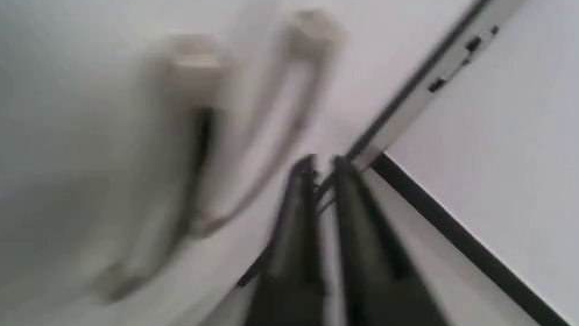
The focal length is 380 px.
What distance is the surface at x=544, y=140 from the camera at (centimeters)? 85.1 cm
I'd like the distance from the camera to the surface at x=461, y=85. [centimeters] 88.5 cm
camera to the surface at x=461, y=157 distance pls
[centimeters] 94.5 cm
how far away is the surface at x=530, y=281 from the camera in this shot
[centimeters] 90.7 cm
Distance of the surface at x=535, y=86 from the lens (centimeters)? 82.8 cm
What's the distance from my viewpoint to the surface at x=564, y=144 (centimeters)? 83.7 cm
